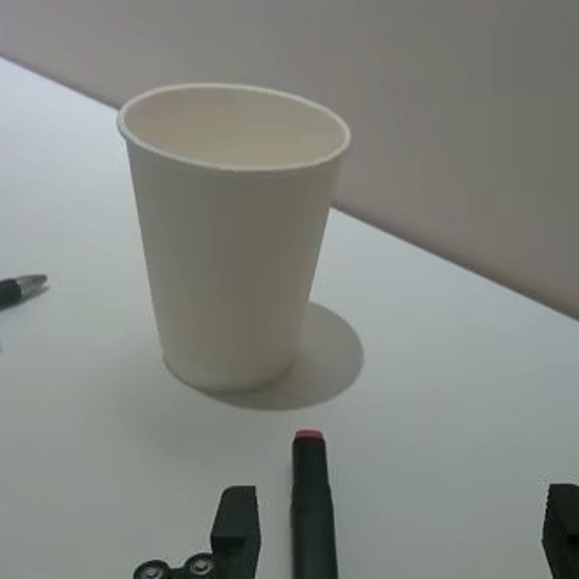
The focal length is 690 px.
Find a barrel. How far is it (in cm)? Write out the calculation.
Position in the image: (314, 555)
Edges: (291, 546), (335, 545)
Apparent size = √((335 - 291)² + (546 - 545)²) = 44 px
Actual size ≈ 1.5 cm
Depth = focal length · actual size / apparent size = 690 · 1.5 / 44 = 23.5 cm
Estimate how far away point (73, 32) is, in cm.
56.3
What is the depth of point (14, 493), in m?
0.254
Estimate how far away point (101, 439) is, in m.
0.282
